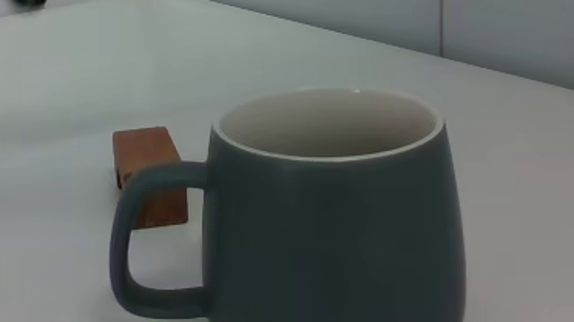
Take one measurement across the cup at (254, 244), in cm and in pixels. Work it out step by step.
True size ≈ 11.8 cm
Opposite edges: (111, 244), (462, 244)
Apparent size = 462 - 111 = 351 px
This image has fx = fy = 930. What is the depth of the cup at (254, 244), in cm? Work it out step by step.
Distance from the camera = focal length · true size / apparent size = 930 · 11.8 / 351 = 31.3 cm
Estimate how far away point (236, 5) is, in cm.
91.8
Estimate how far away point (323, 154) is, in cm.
35.3
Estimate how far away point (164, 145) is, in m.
0.468
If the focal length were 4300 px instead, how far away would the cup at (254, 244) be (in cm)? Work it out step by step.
Distance from the camera = focal length · true size / apparent size = 4300 · 11.8 / 351 = 144.6 cm
